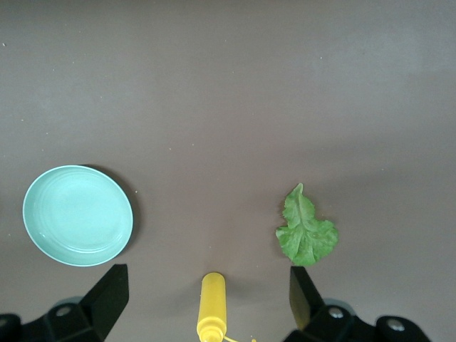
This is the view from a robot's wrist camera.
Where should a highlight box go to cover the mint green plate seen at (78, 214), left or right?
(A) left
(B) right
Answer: A
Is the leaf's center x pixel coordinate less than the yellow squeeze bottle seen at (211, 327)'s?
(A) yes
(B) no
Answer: B
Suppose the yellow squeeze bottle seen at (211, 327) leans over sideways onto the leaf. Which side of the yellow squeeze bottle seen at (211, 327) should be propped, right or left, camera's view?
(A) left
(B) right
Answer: B
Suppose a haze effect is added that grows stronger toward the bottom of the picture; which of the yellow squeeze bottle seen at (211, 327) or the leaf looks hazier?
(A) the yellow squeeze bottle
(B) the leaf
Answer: A
